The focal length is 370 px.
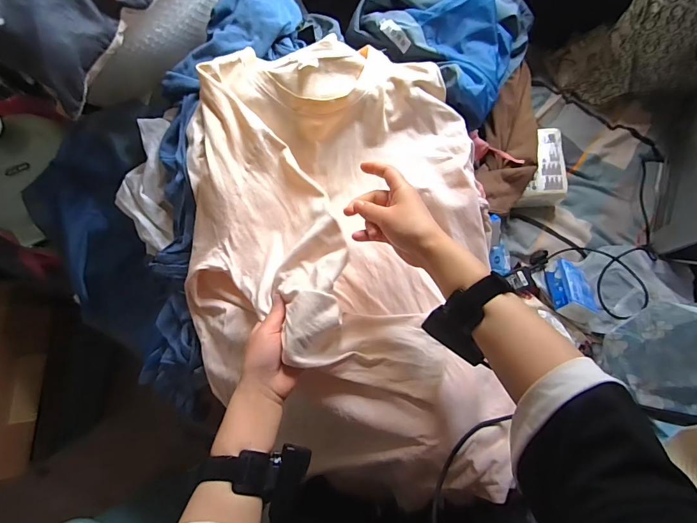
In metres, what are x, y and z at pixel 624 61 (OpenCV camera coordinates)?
(0.499, -0.359, 0.672)

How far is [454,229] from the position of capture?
505 millimetres

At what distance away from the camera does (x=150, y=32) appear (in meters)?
0.465

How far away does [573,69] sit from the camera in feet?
2.409

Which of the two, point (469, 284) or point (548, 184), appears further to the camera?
point (548, 184)

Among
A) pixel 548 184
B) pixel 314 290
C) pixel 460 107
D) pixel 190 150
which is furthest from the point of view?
pixel 548 184

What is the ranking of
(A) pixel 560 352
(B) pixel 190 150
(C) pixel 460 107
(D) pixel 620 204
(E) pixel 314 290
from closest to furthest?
(A) pixel 560 352 < (E) pixel 314 290 < (B) pixel 190 150 < (C) pixel 460 107 < (D) pixel 620 204

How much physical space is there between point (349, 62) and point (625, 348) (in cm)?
50.9

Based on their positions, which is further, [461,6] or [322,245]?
[461,6]

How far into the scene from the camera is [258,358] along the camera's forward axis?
388 mm

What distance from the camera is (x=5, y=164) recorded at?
62.3 cm

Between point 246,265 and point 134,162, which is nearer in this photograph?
point 246,265

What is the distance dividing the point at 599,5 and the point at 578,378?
0.728 metres

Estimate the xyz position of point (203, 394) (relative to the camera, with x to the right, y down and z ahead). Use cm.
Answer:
(-21.6, 20.0, 55.5)

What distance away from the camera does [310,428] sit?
0.503m

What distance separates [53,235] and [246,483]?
1.738ft

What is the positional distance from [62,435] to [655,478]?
1.126m

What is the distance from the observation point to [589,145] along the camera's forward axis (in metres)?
0.750

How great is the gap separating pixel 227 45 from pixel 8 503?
131.3cm

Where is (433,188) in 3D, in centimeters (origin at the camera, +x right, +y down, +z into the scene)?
(11.7, -9.9, 51.2)

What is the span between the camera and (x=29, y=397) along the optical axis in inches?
31.54

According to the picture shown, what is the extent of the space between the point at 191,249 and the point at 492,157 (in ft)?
1.745

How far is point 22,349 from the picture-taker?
798 millimetres
